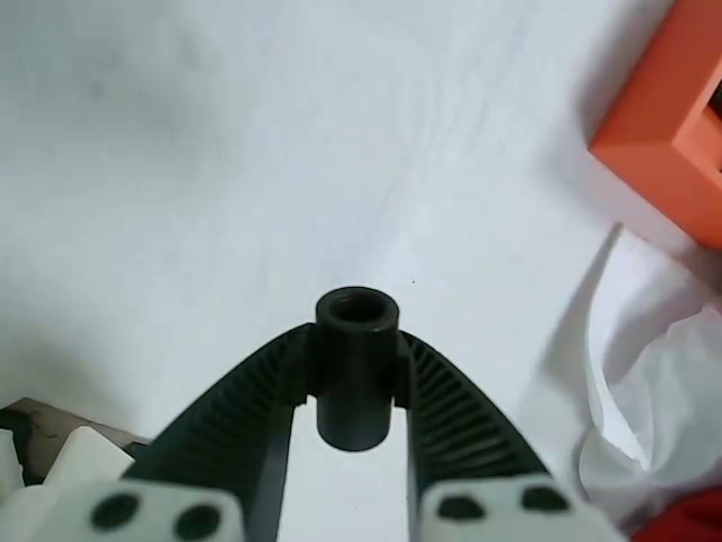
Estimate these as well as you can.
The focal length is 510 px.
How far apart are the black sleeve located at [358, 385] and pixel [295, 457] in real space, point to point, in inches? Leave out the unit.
4.9

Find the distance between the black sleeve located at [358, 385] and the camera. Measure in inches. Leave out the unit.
4.9

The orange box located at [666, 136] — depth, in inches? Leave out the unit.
8.3

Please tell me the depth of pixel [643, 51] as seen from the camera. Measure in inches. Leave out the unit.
10.0

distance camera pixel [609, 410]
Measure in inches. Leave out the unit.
9.9

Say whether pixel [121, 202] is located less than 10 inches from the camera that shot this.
Yes.

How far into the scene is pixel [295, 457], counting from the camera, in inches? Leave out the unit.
9.2

